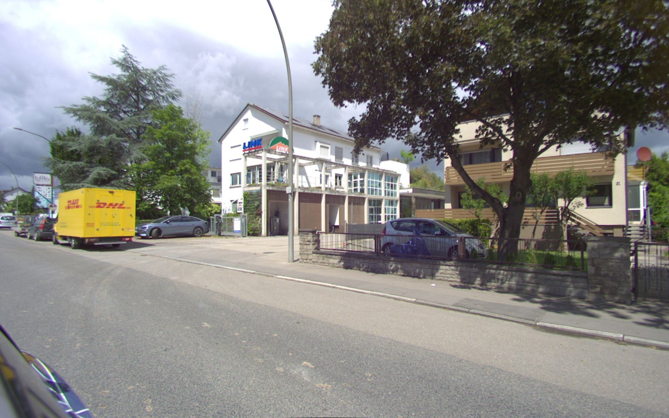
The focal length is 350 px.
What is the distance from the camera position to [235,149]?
36314 millimetres

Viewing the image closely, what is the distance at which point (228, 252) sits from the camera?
15.7 m

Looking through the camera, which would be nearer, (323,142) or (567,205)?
(567,205)

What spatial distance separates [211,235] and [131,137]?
34.7 ft

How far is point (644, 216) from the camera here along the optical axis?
69.3 feet

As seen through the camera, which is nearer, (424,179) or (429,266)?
(429,266)

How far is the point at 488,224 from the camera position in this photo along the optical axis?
18858 mm

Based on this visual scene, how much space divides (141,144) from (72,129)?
27.0ft

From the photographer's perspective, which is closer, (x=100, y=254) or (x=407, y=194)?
(x=100, y=254)

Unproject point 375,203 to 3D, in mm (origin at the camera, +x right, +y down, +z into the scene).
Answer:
(5228, -443, 39251)

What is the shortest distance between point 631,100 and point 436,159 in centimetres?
387

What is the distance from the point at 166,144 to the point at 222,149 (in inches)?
434

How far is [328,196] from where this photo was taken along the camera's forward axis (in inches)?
1254

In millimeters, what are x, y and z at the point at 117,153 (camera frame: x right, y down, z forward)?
(-15958, -4007, 26216)

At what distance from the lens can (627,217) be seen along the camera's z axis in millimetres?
16972

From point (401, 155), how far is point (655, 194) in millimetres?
25077

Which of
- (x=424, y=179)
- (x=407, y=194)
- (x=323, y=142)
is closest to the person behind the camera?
(x=323, y=142)

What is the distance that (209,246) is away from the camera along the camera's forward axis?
1940 cm

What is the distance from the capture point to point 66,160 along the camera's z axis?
1106 inches

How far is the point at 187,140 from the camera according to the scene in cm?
2708

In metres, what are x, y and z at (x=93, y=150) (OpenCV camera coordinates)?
(-19.58, -4.64, 28.82)

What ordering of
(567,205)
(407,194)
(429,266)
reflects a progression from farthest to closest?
(407,194), (567,205), (429,266)

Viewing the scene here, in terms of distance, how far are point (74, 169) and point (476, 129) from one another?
90.0 ft
